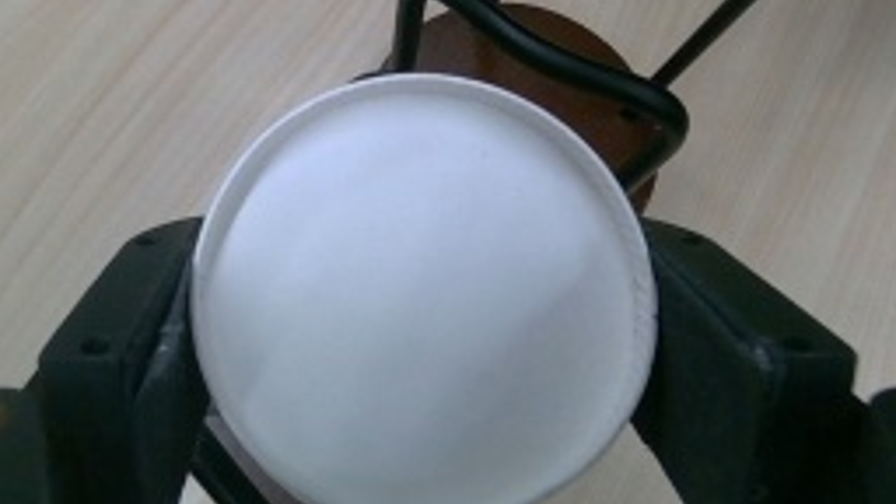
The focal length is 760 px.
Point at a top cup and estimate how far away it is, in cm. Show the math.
Position in the image: (421, 239)
Opposite edges: (194, 302), (656, 302)
Span in pixels = 656 - 194 = 462 px
Actual span ~ 5.0 cm
Distance = focal length * actual span / span in pixels = 760 * 5.0 / 462 = 8.2 cm
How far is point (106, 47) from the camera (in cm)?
28.9
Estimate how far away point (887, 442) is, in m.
0.062
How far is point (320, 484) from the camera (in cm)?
7.9
